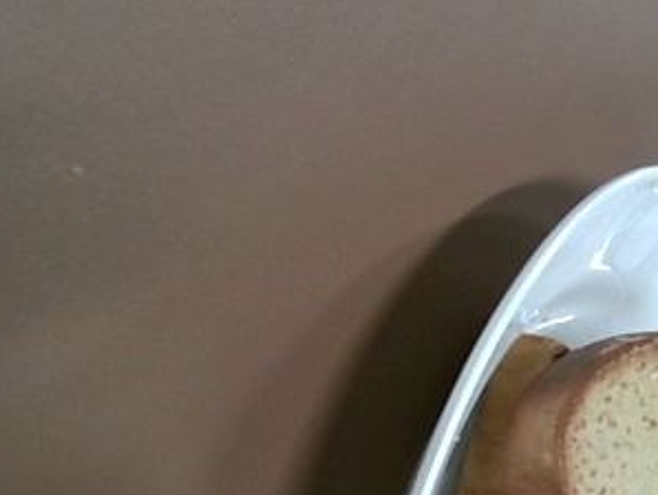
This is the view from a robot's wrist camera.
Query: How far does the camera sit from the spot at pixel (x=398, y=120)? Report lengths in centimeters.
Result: 18.2 centimeters.
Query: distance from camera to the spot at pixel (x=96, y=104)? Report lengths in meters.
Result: 0.130 meters.
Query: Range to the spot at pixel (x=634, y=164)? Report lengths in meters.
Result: 0.280 meters.
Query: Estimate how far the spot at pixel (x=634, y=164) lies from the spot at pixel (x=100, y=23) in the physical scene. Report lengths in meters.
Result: 0.201 meters.
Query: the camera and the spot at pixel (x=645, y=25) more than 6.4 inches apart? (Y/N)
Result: Y.
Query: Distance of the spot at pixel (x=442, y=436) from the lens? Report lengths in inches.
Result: 5.9 inches.
